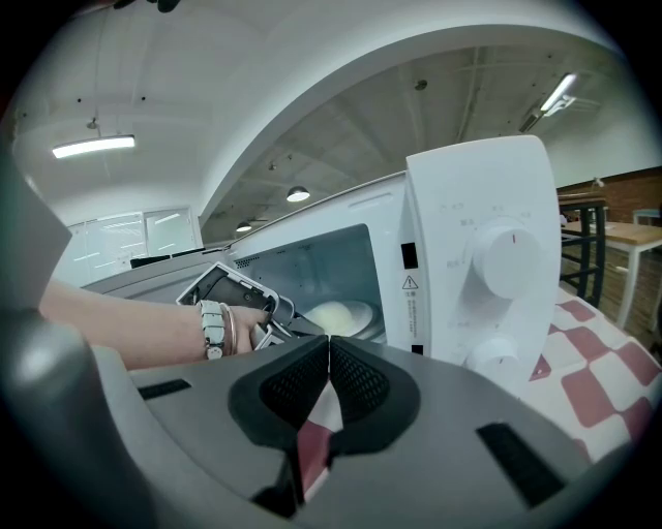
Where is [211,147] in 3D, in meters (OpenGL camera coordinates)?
(-2.013, 1.916, -1.839)

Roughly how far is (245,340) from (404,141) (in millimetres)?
4631

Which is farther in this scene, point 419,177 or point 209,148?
point 209,148

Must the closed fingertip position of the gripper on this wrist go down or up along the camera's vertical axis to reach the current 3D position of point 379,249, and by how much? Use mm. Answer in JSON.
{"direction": "up", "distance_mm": 65}

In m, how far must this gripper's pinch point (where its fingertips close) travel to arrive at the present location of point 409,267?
0.089

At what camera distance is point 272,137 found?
1.239 m

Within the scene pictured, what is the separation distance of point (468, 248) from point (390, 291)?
7.7cm

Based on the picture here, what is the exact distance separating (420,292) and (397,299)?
0.022 meters

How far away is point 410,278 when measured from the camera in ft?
0.418

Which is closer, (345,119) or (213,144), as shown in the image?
(213,144)

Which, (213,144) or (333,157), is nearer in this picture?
(213,144)

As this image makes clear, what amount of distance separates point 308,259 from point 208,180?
9.445 ft

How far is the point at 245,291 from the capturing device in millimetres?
169

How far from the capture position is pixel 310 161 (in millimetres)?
3393

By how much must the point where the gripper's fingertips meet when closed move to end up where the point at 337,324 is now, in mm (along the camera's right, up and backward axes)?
(15, -57, -158)

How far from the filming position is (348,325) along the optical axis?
0.260 m

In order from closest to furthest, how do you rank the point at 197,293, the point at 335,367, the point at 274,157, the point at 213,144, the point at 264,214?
the point at 335,367
the point at 197,293
the point at 213,144
the point at 274,157
the point at 264,214

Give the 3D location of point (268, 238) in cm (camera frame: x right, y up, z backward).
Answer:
(-9.1, 3.5, -21.0)

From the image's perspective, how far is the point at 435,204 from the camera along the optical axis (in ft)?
0.266

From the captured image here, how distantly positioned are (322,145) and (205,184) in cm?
250.7

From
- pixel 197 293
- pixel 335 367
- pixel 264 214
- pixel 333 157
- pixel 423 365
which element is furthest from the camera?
pixel 264 214

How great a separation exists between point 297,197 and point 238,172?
5.261 ft

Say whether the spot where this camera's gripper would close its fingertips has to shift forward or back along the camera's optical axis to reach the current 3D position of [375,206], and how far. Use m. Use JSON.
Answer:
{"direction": "forward", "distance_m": 0.022}

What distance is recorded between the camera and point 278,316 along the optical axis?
0.503 feet

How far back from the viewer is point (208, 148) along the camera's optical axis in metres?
1.913

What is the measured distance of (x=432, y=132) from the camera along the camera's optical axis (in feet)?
8.808

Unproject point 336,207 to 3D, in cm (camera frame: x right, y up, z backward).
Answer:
(0.3, 5.4, -14.7)
